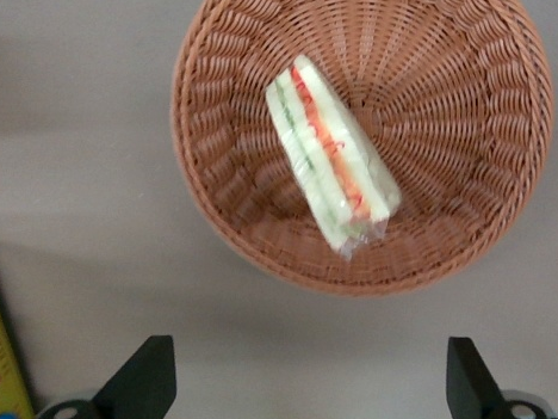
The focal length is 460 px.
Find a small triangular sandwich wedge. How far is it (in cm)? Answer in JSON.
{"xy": [328, 153], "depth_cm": 32.6}
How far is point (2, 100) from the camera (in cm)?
40.9
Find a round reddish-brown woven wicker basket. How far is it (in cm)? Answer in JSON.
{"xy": [466, 56], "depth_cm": 37.5}
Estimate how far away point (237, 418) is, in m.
0.547
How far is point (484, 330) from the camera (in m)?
0.488
